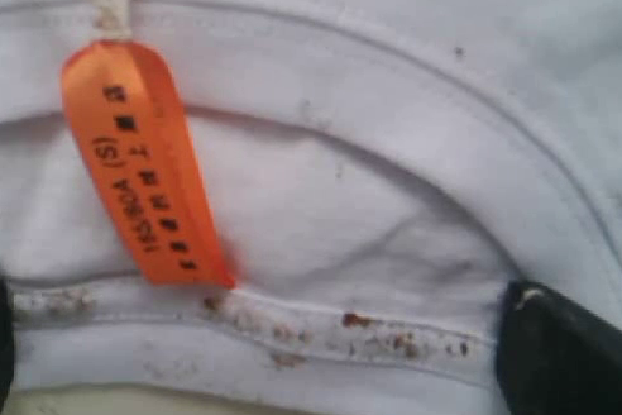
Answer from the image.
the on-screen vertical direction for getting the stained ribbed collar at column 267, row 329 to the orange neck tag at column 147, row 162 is up
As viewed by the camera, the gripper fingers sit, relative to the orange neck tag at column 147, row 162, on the right.
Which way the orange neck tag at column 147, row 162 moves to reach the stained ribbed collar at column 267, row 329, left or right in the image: right.
